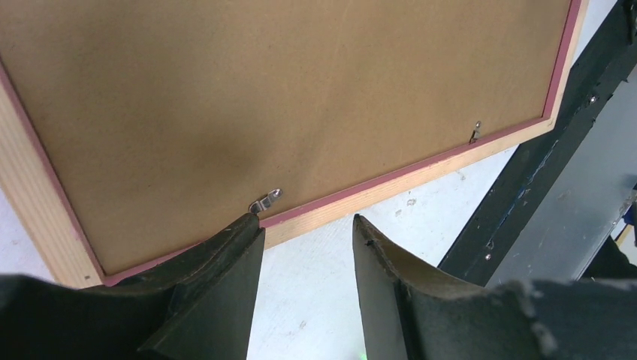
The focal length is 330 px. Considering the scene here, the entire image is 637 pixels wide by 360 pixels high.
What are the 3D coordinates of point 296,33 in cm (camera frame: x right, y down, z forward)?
(-1.1, -7.9, 17.0)

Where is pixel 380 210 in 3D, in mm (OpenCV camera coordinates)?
(54, 22, 276)

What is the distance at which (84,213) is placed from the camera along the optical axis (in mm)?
147

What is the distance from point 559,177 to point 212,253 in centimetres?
51.9

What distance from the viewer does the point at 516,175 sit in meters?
0.383

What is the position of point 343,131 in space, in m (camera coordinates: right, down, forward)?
(0.018, -0.034, 0.211)

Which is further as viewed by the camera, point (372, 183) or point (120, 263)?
point (372, 183)

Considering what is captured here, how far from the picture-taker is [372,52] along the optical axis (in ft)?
0.655

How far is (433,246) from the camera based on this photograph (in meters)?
0.344

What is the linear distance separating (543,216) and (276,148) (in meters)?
0.463

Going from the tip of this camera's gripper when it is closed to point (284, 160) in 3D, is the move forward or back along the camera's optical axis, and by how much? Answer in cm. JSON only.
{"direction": "forward", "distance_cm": 4.6}

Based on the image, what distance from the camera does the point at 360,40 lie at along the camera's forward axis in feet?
0.631

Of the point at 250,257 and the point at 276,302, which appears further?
the point at 276,302

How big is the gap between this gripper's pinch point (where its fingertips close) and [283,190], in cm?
5.8

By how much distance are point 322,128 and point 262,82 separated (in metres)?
0.049

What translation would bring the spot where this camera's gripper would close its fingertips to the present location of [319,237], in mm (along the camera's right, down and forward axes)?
(7, 24, 100)

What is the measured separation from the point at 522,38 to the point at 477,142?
9.4 centimetres

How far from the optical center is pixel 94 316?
0.145 feet

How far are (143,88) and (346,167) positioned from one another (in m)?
0.131

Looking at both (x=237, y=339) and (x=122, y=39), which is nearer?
(x=237, y=339)

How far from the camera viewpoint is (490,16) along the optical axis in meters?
0.245

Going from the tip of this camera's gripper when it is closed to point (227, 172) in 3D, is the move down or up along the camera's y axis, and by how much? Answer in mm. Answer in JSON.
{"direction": "up", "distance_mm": 23}

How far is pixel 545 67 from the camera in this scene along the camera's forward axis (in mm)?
312

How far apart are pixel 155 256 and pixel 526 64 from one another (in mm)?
336

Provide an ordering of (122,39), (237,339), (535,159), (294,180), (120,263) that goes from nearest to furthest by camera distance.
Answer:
(237,339) < (122,39) < (120,263) < (294,180) < (535,159)

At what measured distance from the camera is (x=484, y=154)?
30.0 cm

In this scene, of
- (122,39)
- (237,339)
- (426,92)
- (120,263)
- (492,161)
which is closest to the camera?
(237,339)
